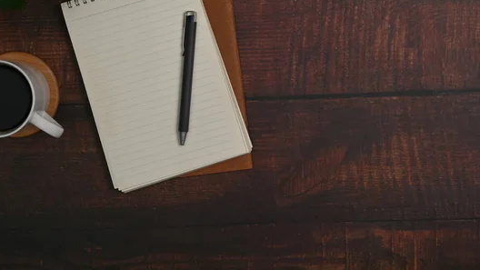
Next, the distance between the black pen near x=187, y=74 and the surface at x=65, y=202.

About 0.196 meters, straight-line.

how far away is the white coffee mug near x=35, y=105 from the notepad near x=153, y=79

About 0.130 meters.

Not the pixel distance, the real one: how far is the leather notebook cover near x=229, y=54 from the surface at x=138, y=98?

About 0.110 meters.

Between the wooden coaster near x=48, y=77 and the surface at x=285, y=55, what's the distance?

The distance is about 0.260 meters.

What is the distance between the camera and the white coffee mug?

Around 0.842 meters.

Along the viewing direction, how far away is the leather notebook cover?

It's about 0.897 meters away.

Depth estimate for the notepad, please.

I'd estimate 0.892 meters.

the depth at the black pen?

I'd say 0.882 meters.

